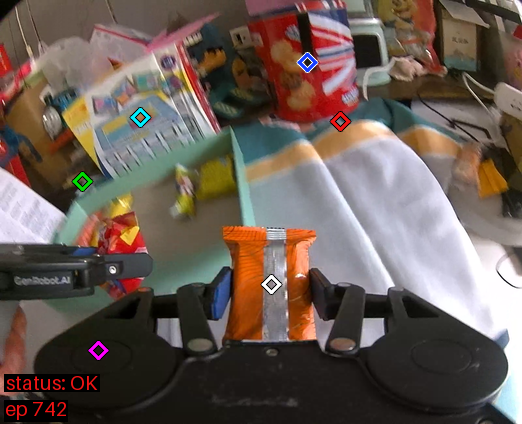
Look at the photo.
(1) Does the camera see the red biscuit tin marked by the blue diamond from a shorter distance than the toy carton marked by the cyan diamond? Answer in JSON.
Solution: {"estimate": true}
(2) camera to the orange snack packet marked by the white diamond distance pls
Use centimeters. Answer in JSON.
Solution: {"estimate_cm": 11.6}
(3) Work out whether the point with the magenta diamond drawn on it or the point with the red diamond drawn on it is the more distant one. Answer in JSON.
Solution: {"estimate": "point with the red diamond drawn on it"}
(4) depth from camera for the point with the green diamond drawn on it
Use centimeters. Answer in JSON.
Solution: {"estimate_cm": 58.8}
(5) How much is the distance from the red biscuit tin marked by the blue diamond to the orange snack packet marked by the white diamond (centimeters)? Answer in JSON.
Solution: {"estimate_cm": 36.4}
